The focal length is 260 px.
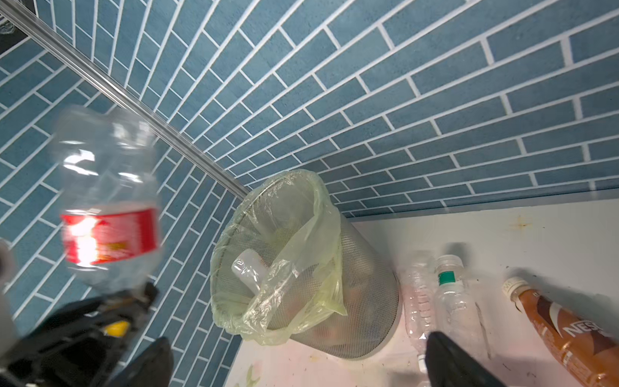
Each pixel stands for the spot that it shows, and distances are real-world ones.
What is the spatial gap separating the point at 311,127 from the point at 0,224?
2.179 feet

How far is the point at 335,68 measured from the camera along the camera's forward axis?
0.417m

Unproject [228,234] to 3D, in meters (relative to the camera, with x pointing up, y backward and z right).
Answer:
(-0.081, -0.527, -0.170)

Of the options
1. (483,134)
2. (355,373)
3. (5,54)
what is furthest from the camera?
(5,54)

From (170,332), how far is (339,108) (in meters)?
0.696

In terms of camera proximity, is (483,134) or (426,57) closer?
(426,57)

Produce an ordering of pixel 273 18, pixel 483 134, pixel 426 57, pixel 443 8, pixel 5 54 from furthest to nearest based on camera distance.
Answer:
pixel 5 54, pixel 483 134, pixel 273 18, pixel 426 57, pixel 443 8

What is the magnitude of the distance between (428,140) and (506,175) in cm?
14.6

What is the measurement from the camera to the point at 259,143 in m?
0.653

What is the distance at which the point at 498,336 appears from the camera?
15.32 inches

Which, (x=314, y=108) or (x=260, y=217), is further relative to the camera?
(x=260, y=217)

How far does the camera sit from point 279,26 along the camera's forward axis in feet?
1.292

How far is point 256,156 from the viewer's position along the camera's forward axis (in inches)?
27.83

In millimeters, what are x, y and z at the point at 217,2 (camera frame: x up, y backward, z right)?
(276, -396, -143)

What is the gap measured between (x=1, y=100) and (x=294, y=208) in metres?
0.662

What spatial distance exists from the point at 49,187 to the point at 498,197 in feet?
3.119

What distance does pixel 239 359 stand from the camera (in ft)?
2.369

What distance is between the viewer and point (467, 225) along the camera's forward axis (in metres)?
0.516

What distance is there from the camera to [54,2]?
1.676 feet

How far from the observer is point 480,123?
16.05 inches

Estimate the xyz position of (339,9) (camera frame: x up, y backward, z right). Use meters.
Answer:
(0.227, -0.349, 0.039)

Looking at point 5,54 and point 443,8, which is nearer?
point 443,8

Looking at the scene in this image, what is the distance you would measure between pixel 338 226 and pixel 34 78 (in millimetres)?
761
